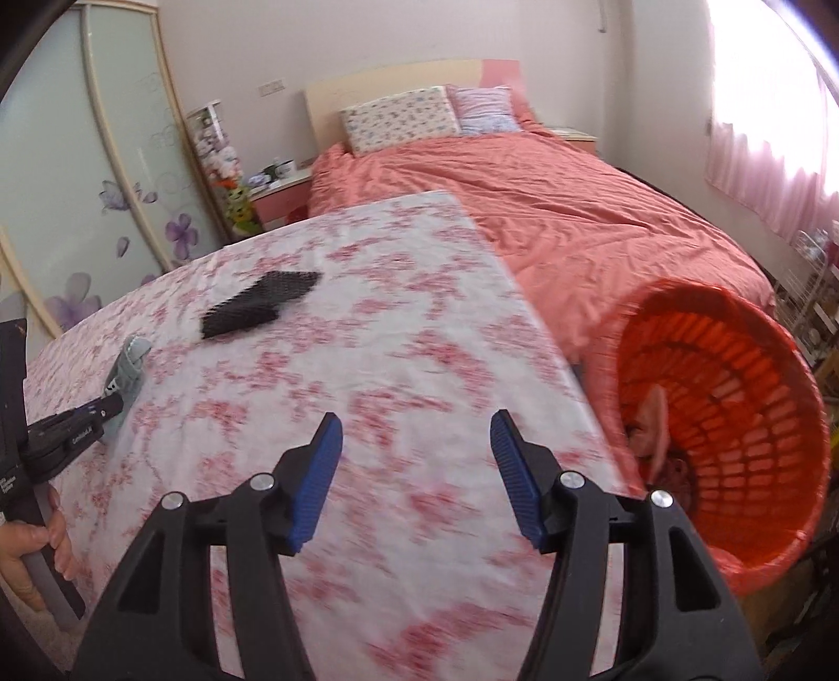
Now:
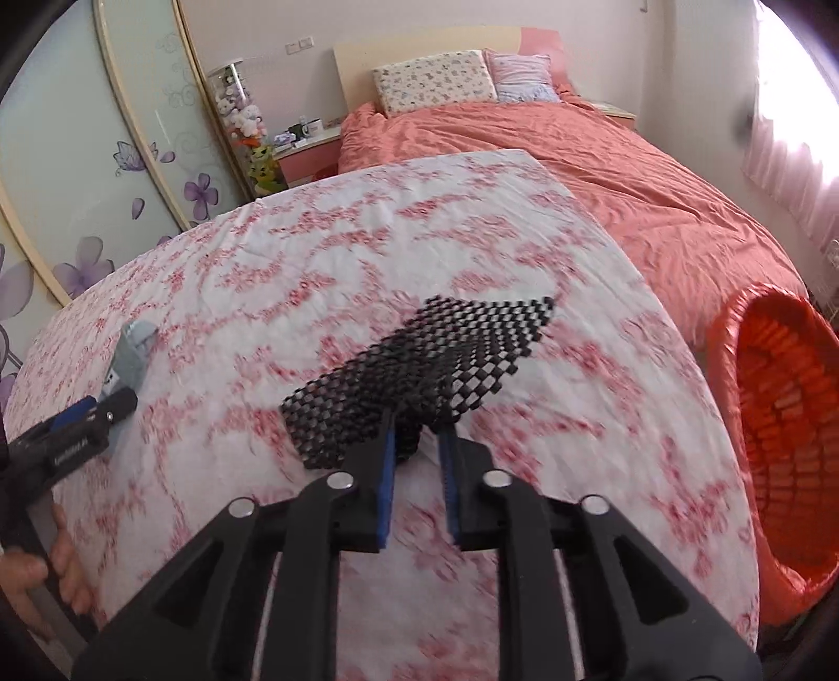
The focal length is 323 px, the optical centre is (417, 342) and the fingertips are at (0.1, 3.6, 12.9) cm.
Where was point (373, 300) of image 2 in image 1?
[299, 325]
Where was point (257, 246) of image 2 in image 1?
[223, 286]
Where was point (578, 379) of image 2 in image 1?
[434, 371]
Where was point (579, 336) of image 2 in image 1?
[442, 339]
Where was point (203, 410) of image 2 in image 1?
[179, 408]
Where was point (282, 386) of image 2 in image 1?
[233, 387]
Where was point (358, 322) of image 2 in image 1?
[287, 340]
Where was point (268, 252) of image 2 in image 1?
[231, 291]
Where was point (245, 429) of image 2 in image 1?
[206, 417]
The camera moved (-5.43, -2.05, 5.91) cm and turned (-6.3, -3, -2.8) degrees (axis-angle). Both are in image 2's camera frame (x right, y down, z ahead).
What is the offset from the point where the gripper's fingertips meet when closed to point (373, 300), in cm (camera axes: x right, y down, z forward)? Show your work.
In image 1: (299, 325)
Lens distortion: too large to triangulate
Depth by eye ~ 18.7 cm
Right of the camera = (x - centre x) * depth / focal length = (373 - 417) * 18.7 / 323 = -2.5 cm
Down from the camera = (y - centre y) * depth / focal length = (300 - 342) * 18.7 / 323 = -2.4 cm
Offset = (right, down, depth) - fingertips = (-2.5, -2.4, 18.7) - (0.1, 3.6, 12.9) = (-2.6, -6.0, 5.8) cm
If I closed now, would that point be between the fingertips? no
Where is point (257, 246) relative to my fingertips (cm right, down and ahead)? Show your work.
In image 1: (223, 286)
Lens distortion: too large to triangulate
Depth by eye ~ 25.9 cm
Right of the camera ~ -14.6 cm
Down from the camera ~ -8.7 cm
Offset = (right, down, depth) - fingertips = (-14.6, -8.7, 25.9) - (0.1, 3.6, 12.9) = (-14.7, -12.3, 13.0) cm
If I closed now, would that point be between the fingertips? no
